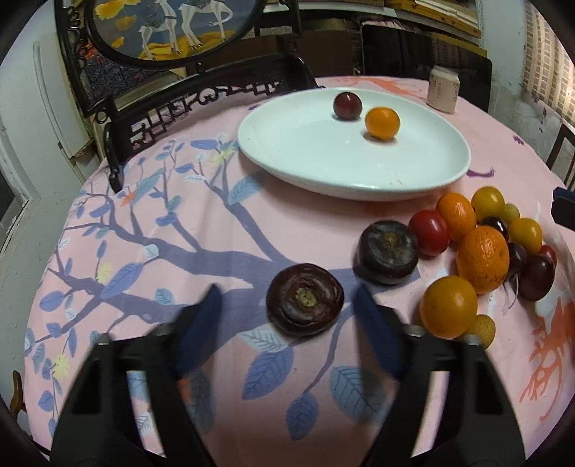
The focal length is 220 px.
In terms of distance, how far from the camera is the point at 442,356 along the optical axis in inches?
2.08

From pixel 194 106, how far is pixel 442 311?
0.411 meters

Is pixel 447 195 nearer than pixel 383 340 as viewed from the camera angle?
No

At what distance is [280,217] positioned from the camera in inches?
6.65

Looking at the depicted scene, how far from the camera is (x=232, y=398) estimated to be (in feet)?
0.294

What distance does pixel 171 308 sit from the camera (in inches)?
5.10

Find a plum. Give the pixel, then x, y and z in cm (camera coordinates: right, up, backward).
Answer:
(347, 105), at (7.8, 16.0, -24.9)

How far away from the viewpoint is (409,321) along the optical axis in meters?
0.108

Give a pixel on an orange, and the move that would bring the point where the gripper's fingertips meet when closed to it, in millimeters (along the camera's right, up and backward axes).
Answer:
(382,123), offset (103, 147, -72)

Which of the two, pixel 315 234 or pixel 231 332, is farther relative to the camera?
pixel 315 234

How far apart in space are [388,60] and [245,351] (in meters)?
2.726

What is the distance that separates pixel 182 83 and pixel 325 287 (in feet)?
1.184

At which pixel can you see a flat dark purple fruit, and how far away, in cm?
(304, 299), 10.6 cm

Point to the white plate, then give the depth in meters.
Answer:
(359, 190), 0.133 meters

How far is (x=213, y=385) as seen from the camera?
3.72 inches

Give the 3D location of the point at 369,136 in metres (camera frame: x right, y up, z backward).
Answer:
(0.098, 0.109, -0.234)

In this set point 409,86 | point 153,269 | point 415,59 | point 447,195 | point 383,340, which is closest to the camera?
point 383,340

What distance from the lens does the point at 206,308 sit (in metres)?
0.095

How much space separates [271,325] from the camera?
0.117 m

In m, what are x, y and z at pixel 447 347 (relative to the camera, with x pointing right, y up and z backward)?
(0.059, -0.044, -0.056)

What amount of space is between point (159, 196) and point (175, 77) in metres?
0.970
